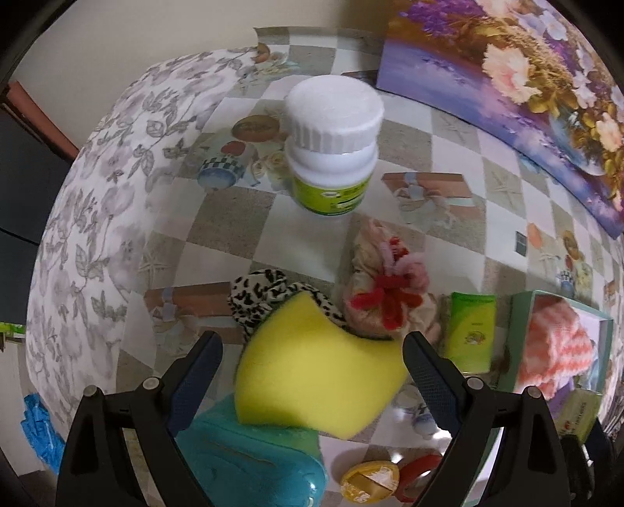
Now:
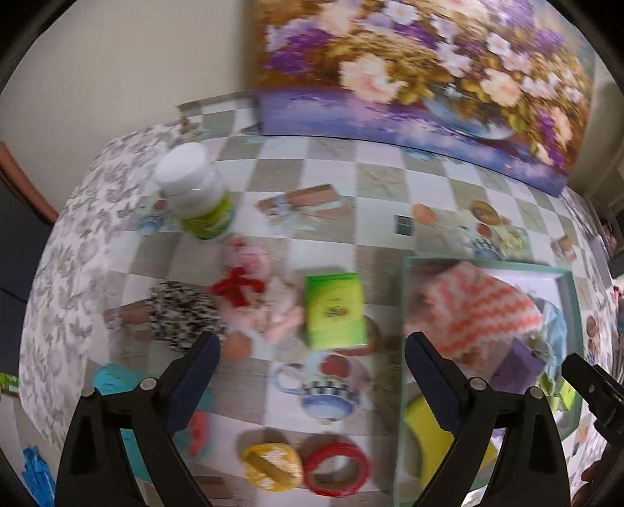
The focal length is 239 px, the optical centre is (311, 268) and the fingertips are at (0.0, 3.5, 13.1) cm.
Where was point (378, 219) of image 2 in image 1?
[503, 232]
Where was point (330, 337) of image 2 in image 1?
[465, 363]
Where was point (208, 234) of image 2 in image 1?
[331, 210]
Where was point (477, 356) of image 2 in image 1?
[551, 388]
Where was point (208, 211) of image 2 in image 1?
[355, 185]
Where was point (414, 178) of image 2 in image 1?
[527, 192]
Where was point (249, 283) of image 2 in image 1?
[408, 299]
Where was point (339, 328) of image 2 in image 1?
[472, 355]
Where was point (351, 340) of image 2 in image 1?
[478, 367]
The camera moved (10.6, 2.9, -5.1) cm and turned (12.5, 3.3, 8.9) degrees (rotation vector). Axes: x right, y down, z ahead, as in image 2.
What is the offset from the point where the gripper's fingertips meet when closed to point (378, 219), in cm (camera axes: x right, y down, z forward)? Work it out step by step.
Match in image 1: (503, 232)
Lens distortion: too large to triangulate
Depth by eye ~ 25.1 cm
Right of the camera ~ 7.4 cm
Down from the camera ~ -5.3 cm
Offset = (right, down, depth) - fingertips = (7.4, -5.3, 25.1) - (0.0, 3.5, 13.1) = (7.4, -8.8, 12.0) cm
Would closing now pinch that exact spot? no
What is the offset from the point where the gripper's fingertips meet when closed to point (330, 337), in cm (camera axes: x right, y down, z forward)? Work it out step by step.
Match in image 1: (465, 363)
Lens distortion: too large to triangulate
Depth by eye ~ 18.3 cm
Right of the camera = (x - centre x) * depth / focal length = (330 - 311) * 18.3 / 239 = 1.5 cm
Down from the camera = (y - centre y) * depth / focal length = (337 - 268) * 18.3 / 239 = 5.3 cm
Offset = (right, down, depth) - fingertips = (1.5, 5.3, 18.3) - (0.0, 3.5, 13.1) = (1.5, 1.8, 5.2) cm
Would closing now pinch that exact spot? no
